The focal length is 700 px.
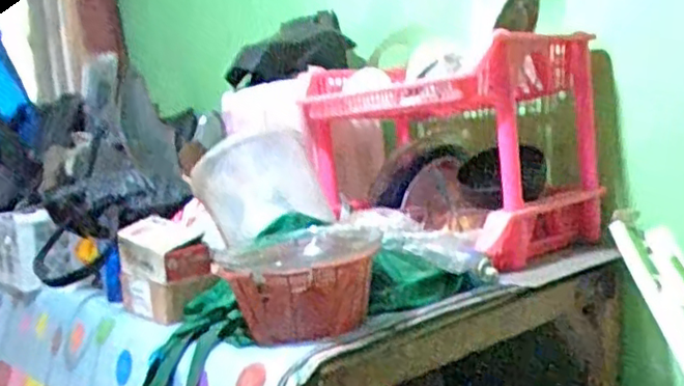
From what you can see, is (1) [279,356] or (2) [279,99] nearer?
(1) [279,356]

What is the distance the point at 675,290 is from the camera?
1041mm

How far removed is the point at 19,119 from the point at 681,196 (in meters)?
1.76

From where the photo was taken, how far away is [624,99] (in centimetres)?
116.5

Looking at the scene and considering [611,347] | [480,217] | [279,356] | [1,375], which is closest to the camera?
[279,356]

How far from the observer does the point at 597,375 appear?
3.742ft

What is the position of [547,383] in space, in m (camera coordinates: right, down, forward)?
(0.309, 0.286, 1.052)

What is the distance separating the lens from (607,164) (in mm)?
1183

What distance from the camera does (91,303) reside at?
1.14m

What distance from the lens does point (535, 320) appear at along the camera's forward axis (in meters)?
1.02

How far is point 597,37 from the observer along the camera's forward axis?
46.00 inches

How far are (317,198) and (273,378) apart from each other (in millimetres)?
492

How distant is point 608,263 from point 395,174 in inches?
15.67

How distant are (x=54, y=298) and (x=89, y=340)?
0.17 meters

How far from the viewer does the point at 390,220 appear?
976mm

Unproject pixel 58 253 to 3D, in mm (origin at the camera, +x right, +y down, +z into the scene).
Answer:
(-523, 112, 1293)

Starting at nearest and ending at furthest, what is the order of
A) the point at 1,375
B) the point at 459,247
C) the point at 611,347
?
1. the point at 459,247
2. the point at 611,347
3. the point at 1,375

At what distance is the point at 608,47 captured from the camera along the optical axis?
1164 mm

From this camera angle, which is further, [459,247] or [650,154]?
[650,154]

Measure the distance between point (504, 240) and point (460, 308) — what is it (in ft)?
0.59

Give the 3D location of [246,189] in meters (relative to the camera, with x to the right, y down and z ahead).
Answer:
(-0.156, -0.006, 1.140)

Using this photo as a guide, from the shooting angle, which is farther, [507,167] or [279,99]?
[279,99]

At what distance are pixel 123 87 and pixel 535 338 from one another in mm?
1332
